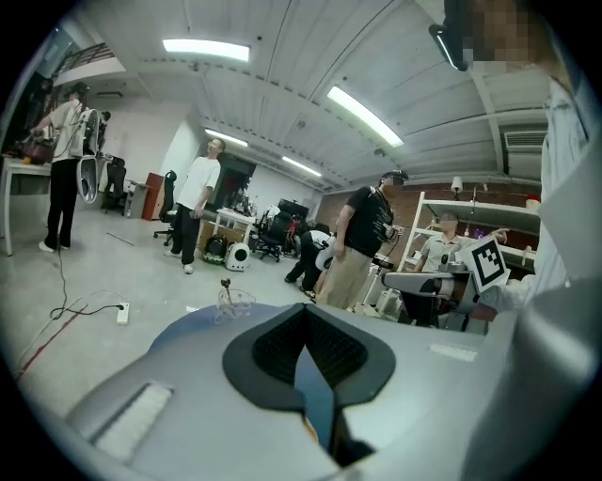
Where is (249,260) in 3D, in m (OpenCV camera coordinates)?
(-0.967, 0.436, 2.481)

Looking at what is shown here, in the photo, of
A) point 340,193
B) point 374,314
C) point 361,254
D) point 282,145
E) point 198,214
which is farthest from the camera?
point 340,193

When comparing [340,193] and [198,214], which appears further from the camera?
[340,193]

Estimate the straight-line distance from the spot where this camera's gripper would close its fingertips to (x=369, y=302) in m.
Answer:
2.555

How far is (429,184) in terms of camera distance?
2.151 m

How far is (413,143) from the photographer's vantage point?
1701 mm

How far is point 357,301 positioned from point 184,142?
5026 millimetres

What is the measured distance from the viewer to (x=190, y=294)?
3.527 ft

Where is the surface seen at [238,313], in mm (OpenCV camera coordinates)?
(-140, 167, 273)

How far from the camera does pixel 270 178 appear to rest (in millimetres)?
4629

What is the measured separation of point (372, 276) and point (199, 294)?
2394 mm

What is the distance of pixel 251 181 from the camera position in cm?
455.8

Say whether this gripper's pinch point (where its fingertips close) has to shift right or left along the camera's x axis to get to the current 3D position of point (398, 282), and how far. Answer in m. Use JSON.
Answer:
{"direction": "right", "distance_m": 0.131}

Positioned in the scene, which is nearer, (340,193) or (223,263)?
(223,263)

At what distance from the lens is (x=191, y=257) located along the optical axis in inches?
55.74

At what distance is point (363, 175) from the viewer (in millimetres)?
3556

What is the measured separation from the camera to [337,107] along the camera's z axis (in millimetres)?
1685

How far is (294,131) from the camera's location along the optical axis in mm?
2686

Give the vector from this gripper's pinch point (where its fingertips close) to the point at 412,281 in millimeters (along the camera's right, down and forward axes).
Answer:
(147, 10, 57)

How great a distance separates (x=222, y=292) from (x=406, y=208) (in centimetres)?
324.5

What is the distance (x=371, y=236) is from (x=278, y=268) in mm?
1985

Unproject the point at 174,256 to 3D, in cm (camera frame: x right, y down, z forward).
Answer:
(-169.5, 26.7, 149.5)

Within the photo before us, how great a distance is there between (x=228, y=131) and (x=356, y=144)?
320.6 centimetres

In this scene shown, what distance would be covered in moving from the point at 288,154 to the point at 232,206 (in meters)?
2.209

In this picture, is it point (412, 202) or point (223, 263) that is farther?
point (412, 202)

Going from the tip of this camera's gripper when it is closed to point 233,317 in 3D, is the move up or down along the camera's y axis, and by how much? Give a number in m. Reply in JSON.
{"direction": "down", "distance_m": 0.123}

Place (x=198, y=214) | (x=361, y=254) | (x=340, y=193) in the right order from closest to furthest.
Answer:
(x=361, y=254) → (x=198, y=214) → (x=340, y=193)
